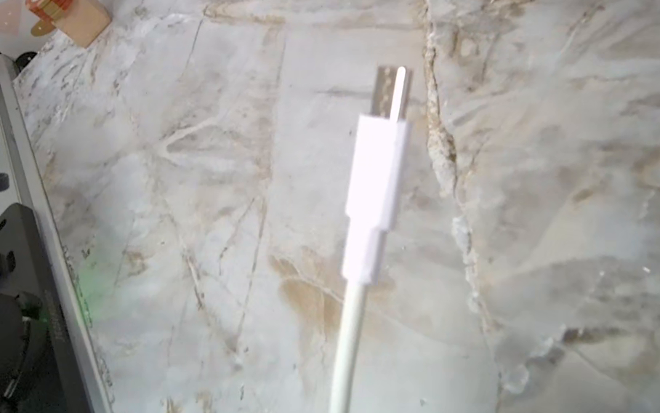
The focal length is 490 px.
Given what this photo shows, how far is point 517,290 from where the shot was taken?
156mm

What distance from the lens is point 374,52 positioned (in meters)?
0.23

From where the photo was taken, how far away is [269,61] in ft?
0.86

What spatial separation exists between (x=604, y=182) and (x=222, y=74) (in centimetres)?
20.4

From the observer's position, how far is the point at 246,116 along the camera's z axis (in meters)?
0.25

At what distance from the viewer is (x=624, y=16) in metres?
0.17

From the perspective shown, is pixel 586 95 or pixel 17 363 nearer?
pixel 586 95

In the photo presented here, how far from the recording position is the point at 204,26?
1.002ft

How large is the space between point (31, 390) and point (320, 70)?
196mm

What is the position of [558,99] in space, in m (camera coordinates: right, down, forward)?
(0.082, -0.036, 0.172)

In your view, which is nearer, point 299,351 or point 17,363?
point 299,351

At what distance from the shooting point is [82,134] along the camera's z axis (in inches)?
12.89

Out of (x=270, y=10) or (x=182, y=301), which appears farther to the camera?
(x=270, y=10)

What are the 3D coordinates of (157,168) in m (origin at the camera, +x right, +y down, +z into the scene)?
(-0.096, -0.020, 0.273)

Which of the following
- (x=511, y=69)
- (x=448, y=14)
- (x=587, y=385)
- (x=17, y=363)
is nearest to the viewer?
(x=587, y=385)

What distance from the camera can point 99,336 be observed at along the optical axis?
0.799 ft

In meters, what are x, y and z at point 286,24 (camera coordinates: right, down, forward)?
(-0.024, -0.094, 0.267)

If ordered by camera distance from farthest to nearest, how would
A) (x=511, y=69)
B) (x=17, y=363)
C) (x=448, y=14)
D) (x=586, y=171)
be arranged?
(x=17, y=363) > (x=448, y=14) > (x=511, y=69) > (x=586, y=171)

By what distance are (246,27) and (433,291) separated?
0.19 meters

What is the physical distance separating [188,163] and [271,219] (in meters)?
0.07

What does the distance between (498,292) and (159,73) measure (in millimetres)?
246

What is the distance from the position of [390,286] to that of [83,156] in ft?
0.77

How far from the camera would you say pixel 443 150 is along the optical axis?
18.7 cm
